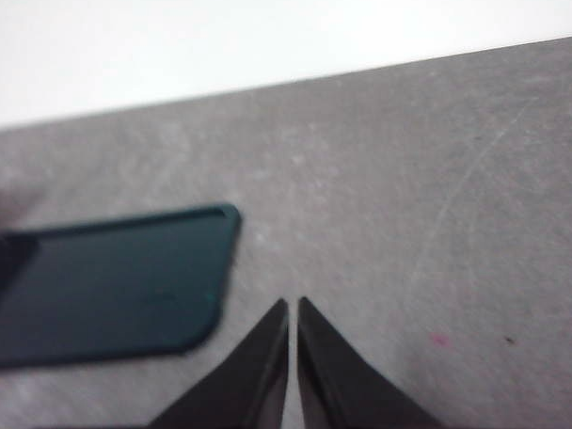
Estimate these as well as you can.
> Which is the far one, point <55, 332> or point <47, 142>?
point <47, 142>
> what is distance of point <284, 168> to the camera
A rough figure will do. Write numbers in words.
four hundred fifty-five millimetres
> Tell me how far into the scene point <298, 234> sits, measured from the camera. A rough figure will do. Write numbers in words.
three hundred fifty-four millimetres
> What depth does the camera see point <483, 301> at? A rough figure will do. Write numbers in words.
two hundred sixty-four millimetres
